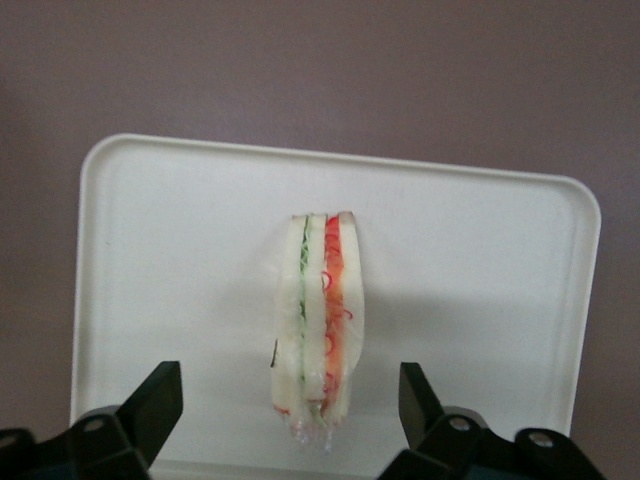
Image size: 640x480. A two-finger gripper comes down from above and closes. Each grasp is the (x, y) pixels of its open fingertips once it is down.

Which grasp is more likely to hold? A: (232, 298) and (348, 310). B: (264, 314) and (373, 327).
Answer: B

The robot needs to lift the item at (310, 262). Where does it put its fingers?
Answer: [[261, 316], [377, 324]]

